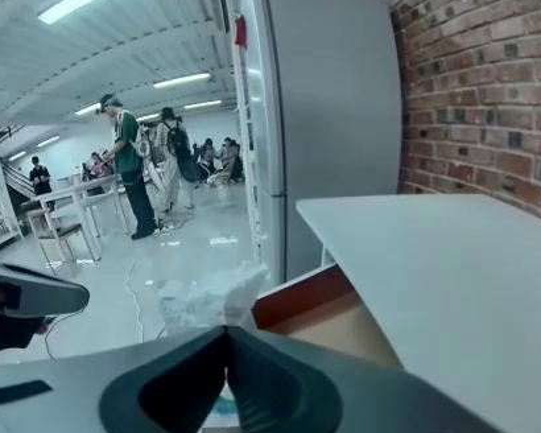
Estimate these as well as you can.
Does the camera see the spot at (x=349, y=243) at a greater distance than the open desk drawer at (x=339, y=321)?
No.
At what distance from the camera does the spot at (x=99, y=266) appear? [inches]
56.5 in.
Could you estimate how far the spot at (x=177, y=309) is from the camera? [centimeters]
12.1 cm.
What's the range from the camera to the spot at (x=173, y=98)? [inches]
142.7 in.
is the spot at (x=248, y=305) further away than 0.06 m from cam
Yes.
